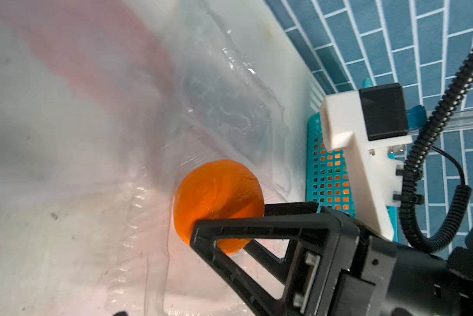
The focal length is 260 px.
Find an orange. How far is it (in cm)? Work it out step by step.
Location: (220, 192)
Opposite edges: (173, 214), (257, 180)
Span in the image = √((257 - 173)² + (214 - 180)²) = 91 px
Physical span ≈ 5.8 cm
Depth = focal length · physical span / span in the image = 260 · 5.8 / 91 = 16.6 cm
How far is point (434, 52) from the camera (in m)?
0.473
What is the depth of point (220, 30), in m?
0.275
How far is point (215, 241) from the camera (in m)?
0.160
